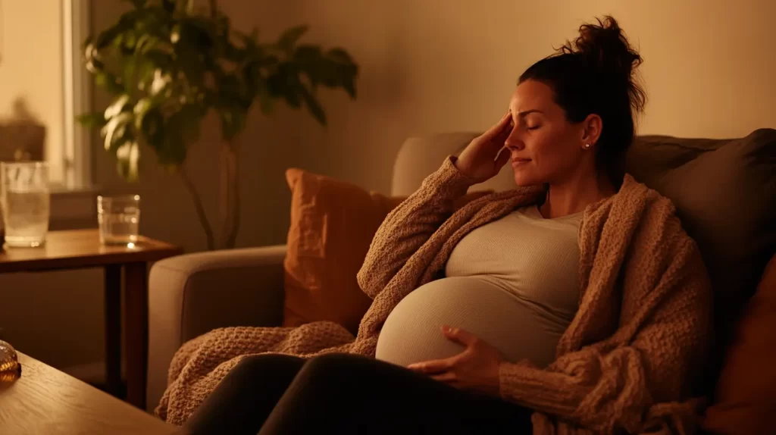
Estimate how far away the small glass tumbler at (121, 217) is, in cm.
229.5
